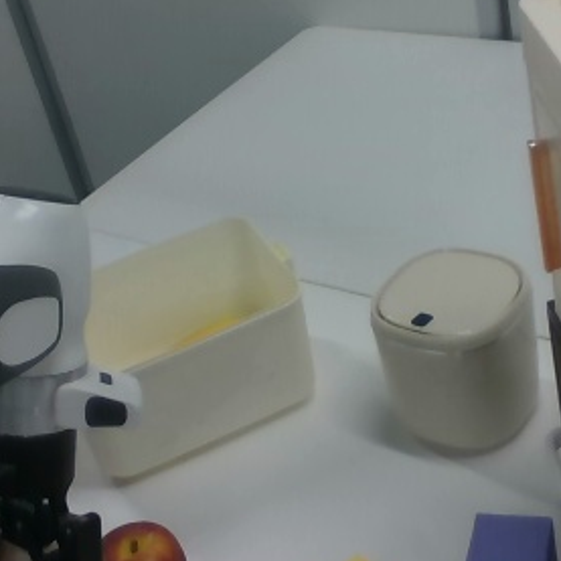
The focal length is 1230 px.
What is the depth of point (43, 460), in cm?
92.9
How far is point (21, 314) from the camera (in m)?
0.833
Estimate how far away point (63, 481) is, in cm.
94.9
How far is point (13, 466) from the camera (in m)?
0.924
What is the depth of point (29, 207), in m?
0.873
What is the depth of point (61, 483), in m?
0.947
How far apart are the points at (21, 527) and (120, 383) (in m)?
0.134
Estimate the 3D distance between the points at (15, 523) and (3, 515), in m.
0.019
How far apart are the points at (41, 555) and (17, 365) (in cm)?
19.0
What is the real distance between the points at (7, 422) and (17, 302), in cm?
12.7
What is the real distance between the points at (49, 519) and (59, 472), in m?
0.036
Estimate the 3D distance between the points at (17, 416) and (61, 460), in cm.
5.9
